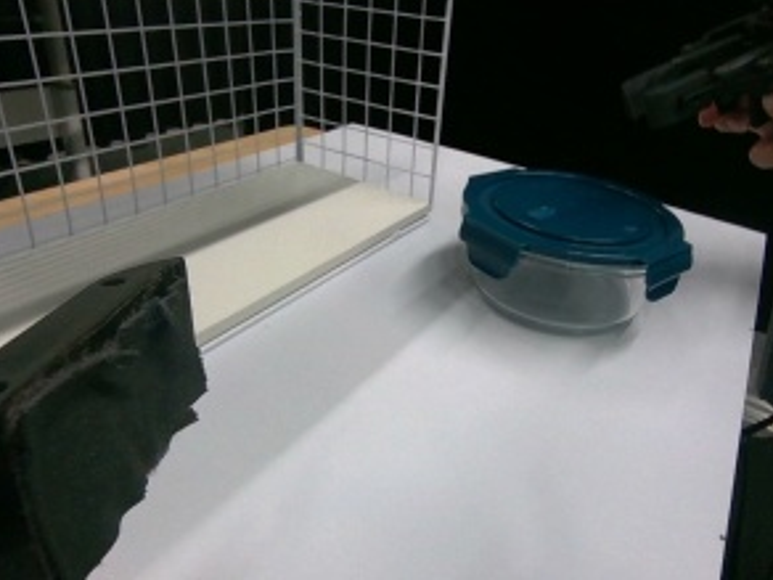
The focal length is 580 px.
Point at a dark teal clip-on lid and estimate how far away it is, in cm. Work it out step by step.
Location: (565, 215)
Edge pixels: (463, 214), (688, 248)
Apparent size = sqrt((688 - 463)**2 + (248 - 214)**2) = 228 px
Physical size ~ 14.0 cm
Depth = focal length * physical size / apparent size = 580 * 14.0 / 228 = 35.6 cm
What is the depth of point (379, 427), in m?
0.283
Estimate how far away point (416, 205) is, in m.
0.502
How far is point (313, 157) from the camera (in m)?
0.618
